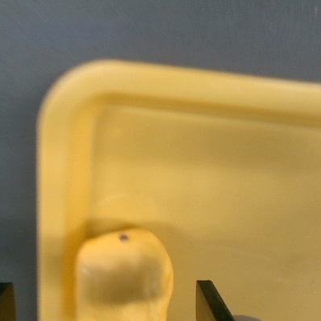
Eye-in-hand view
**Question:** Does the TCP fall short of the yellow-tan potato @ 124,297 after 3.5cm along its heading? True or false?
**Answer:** false

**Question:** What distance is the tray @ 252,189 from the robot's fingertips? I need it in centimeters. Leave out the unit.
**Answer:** 11.3

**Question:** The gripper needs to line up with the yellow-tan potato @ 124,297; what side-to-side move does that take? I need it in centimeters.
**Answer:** right: 1.0

